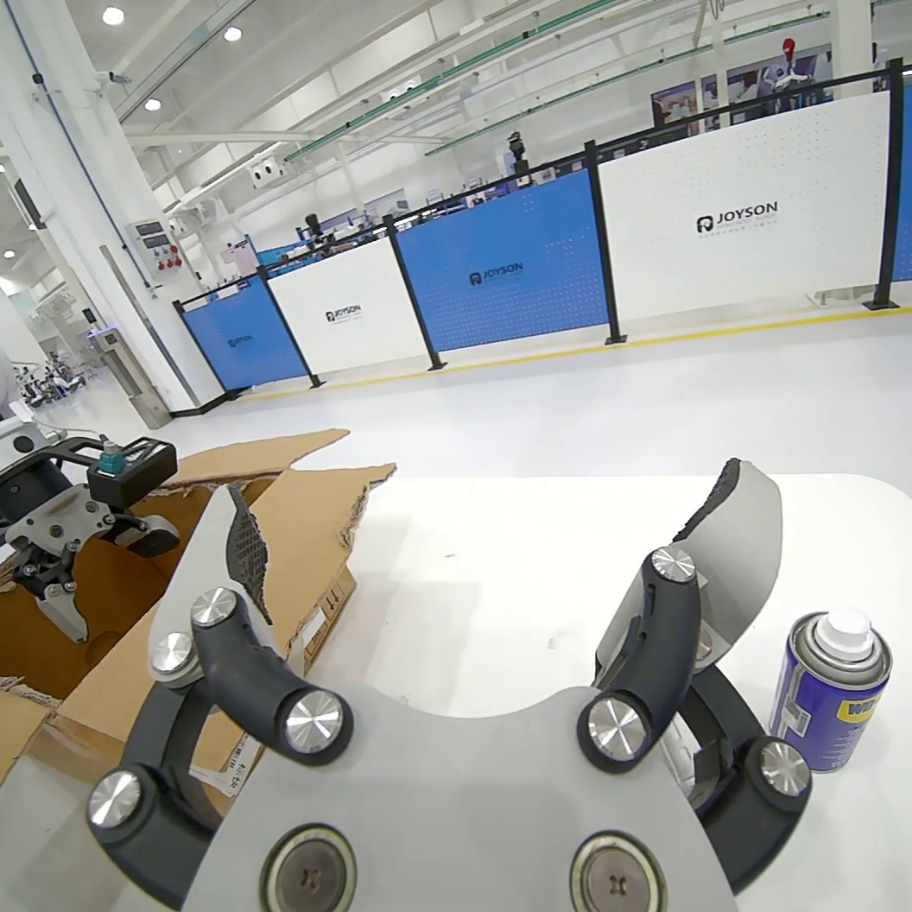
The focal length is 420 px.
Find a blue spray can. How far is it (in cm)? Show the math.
Pixel: (826, 691)
Edge pixels: (782, 666), (875, 709)
Size in pixels = sqrt((875 - 782)^2 + (709 - 666)^2) = 102 px
Actual size ≈ 4.4 cm
Distance from the camera = focal length * actual size / size in pixels = 420 * 4.4 / 102 = 18.1 cm
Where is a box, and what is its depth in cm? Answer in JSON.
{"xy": [298, 520], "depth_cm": 31.2}
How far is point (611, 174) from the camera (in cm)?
228.3
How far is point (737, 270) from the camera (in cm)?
229.1
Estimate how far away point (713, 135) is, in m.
2.025
